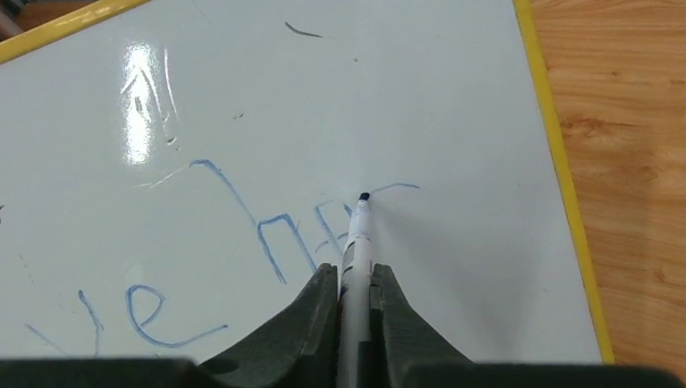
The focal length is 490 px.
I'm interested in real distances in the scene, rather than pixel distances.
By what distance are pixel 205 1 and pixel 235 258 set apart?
98 millimetres

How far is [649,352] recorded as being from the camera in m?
0.275

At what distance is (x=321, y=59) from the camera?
0.180 metres

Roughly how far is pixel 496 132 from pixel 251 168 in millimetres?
95

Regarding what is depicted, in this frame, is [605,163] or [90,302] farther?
[605,163]

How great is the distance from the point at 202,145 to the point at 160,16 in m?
0.047

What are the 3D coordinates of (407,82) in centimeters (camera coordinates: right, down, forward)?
(2.4, -4.1, 18.0)

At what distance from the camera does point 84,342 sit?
0.216 m

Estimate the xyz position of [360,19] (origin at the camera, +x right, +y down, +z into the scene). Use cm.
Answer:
(0.7, -6.2, 17.6)

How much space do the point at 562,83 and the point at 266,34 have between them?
0.962ft

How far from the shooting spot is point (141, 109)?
0.185 meters

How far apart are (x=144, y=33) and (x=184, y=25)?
1.4cm

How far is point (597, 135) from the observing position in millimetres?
354

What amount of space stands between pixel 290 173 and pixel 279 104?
1.04 inches

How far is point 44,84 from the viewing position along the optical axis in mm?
182

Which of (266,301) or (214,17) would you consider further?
(266,301)

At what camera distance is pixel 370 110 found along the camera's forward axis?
7.23 inches

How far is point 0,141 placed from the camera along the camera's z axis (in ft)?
0.614

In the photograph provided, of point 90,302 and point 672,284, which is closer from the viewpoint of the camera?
point 90,302

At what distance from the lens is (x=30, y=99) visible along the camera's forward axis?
183 mm

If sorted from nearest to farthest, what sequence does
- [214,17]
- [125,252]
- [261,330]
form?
1. [261,330]
2. [214,17]
3. [125,252]

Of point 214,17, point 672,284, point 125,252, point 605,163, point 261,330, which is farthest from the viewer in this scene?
point 605,163

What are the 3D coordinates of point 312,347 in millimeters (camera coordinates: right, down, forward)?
(-5, 27, 84)
